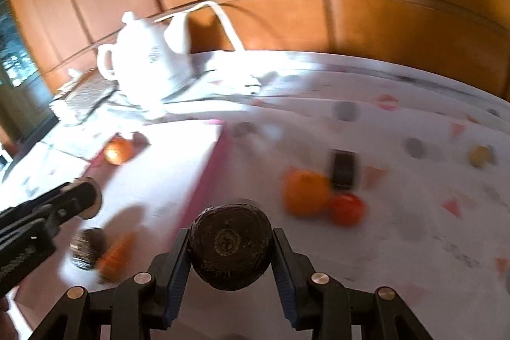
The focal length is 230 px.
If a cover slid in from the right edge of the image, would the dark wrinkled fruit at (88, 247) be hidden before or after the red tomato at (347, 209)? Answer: after
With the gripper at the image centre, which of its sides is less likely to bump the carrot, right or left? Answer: right
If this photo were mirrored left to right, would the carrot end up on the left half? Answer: no
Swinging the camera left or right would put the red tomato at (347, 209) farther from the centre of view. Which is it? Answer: left
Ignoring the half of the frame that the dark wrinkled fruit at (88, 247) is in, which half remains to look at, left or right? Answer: right
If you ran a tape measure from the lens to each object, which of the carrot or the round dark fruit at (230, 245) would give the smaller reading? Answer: the round dark fruit
